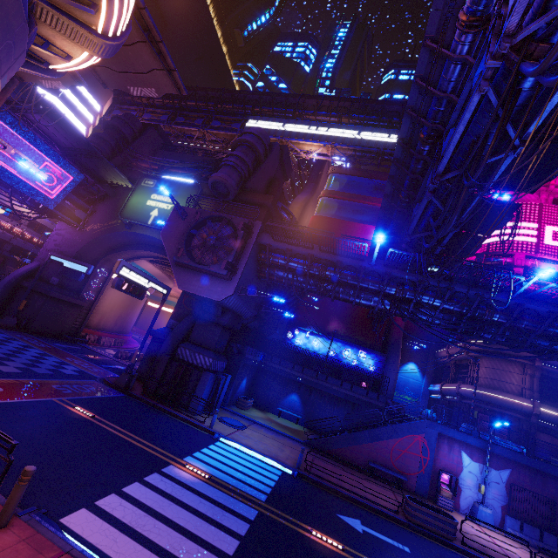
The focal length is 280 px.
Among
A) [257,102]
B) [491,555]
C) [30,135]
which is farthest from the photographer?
[257,102]

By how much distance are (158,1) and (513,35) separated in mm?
87796

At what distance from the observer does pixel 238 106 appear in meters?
50.6

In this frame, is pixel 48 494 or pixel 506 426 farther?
pixel 506 426

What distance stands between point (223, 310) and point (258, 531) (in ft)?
44.3

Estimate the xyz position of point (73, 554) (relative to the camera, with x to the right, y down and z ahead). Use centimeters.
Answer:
(-410, 551, 557)

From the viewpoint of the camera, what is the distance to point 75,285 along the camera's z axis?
29.2m

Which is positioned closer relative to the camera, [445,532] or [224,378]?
[445,532]

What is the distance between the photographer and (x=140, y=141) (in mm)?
33344

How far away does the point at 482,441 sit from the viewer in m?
18.7

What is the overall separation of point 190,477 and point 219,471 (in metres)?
1.73

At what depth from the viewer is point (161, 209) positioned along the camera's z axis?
27.4 m

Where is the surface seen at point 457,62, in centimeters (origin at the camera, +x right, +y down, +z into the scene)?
(689, -837, 1078)

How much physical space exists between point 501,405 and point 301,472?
20.3 m

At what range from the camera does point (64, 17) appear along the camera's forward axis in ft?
14.0

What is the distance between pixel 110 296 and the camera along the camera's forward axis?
34.6 m

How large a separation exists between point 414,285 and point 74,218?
3199 centimetres

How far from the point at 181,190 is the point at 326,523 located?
27496 mm

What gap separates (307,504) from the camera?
38.8 ft

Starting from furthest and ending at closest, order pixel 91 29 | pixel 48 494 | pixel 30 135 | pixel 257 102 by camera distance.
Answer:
pixel 257 102 > pixel 30 135 > pixel 48 494 > pixel 91 29

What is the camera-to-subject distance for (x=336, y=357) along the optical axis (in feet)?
113

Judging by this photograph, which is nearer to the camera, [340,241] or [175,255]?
[175,255]

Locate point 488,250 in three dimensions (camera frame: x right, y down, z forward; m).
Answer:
(21.58, -2.92, 28.72)
